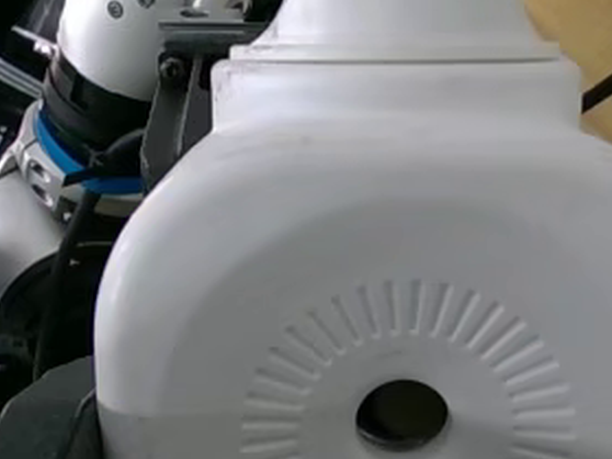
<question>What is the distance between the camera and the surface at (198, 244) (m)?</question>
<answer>around 0.071 metres</answer>
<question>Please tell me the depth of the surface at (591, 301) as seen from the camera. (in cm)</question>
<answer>around 7.2 centimetres</answer>
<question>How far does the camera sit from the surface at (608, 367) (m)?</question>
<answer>around 0.072 metres</answer>
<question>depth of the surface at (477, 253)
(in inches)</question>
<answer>around 2.8 inches</answer>
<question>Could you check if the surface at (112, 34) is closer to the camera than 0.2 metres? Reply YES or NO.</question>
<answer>NO</answer>
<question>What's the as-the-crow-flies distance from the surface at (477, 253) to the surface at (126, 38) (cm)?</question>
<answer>around 25.7 centimetres</answer>
